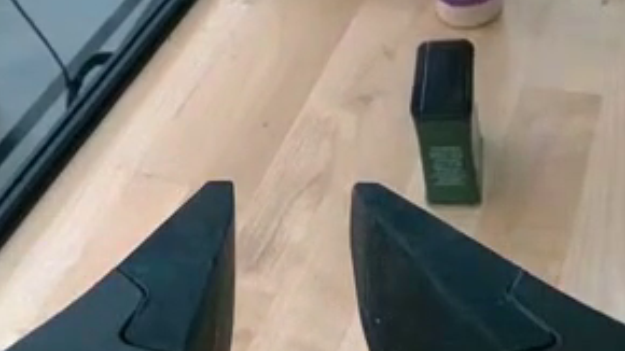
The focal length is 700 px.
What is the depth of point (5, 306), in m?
0.450
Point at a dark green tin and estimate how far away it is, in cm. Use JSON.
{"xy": [447, 121], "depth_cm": 36.0}
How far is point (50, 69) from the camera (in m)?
2.151
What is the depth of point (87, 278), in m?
0.447
